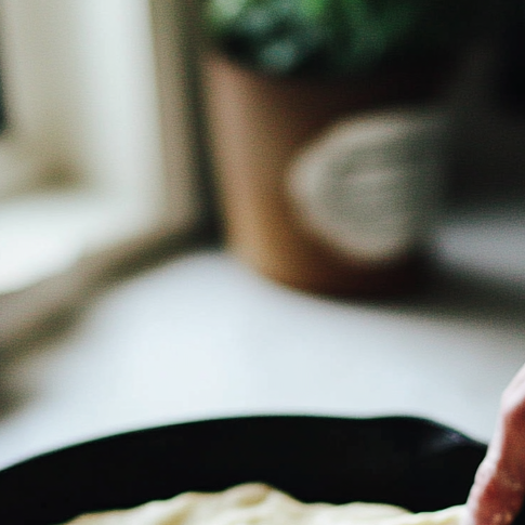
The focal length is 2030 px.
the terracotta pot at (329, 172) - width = 129 millimetres
